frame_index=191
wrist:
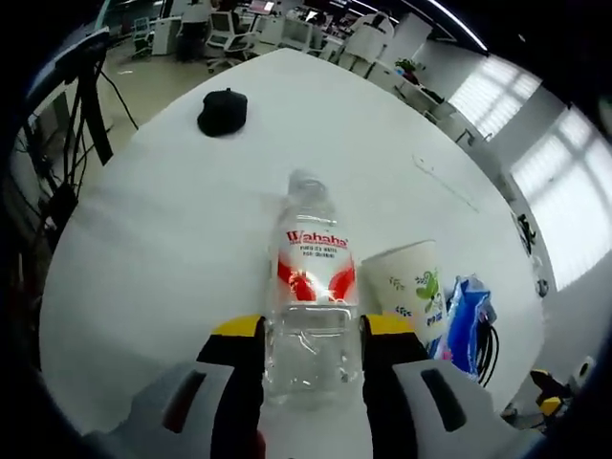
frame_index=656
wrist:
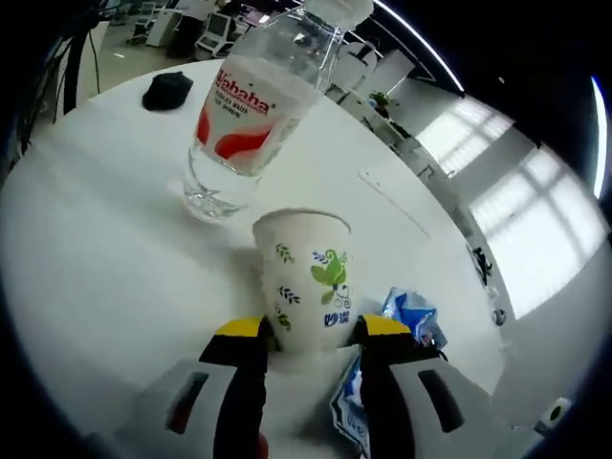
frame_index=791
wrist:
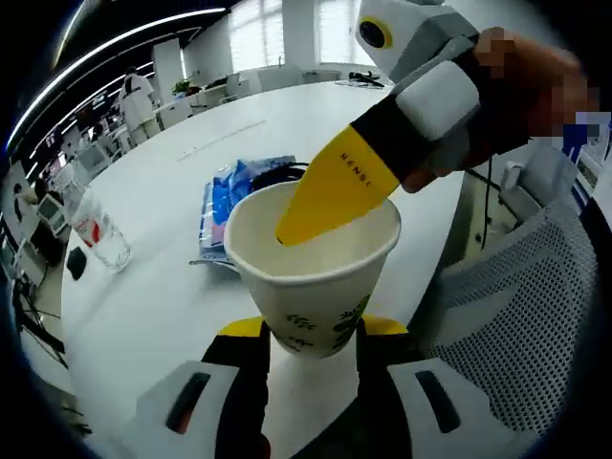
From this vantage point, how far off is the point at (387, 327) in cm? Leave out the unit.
8.7
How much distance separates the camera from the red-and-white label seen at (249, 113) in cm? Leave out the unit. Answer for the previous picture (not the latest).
8.6
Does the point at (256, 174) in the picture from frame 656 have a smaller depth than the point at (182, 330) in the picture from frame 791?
yes
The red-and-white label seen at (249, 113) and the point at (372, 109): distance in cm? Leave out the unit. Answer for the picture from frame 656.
330.9
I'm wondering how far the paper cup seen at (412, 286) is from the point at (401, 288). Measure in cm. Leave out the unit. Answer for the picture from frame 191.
0.9
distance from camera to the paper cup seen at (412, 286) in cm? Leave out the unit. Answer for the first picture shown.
13.1
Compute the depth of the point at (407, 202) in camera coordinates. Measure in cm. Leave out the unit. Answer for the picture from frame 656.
55.6
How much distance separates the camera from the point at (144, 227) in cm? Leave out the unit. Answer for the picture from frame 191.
12.6
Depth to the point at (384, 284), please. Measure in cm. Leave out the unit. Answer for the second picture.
25.2
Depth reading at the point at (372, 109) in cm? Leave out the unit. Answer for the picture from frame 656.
268.4
